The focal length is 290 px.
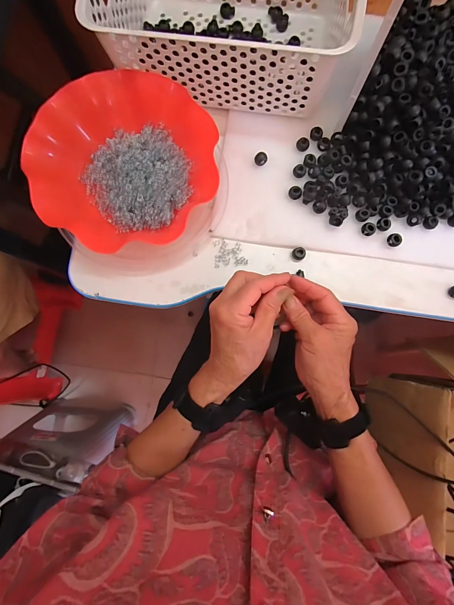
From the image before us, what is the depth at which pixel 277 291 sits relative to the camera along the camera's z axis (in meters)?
0.311

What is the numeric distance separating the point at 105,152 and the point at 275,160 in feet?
0.765

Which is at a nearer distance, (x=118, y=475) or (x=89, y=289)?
(x=118, y=475)

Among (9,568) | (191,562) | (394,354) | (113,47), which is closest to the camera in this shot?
(191,562)

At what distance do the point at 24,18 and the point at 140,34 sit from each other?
0.204 m

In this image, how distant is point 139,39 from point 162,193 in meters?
0.167

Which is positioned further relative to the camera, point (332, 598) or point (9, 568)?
point (9, 568)

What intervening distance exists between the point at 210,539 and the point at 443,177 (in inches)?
18.87

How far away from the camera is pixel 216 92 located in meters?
0.377

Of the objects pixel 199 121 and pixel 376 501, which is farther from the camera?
pixel 199 121

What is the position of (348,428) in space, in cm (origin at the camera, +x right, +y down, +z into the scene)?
(13.4, 13.7, 31.2)

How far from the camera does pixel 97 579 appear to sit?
19.3cm

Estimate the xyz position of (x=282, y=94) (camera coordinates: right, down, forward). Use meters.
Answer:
(0.071, -0.266, 0.359)

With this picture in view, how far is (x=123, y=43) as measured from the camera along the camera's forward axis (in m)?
0.327

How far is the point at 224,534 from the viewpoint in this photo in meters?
0.240

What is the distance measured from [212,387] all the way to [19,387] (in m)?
0.823

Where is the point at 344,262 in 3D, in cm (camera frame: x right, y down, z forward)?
(16.4, -5.6, 39.2)

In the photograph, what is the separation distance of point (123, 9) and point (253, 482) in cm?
61.6

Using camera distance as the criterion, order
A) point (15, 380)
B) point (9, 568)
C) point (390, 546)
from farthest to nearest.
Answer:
point (15, 380)
point (390, 546)
point (9, 568)

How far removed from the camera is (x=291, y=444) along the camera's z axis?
1.348 feet

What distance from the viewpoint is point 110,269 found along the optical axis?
386 millimetres

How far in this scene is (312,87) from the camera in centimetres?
34.4

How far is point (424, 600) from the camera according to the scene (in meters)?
0.250
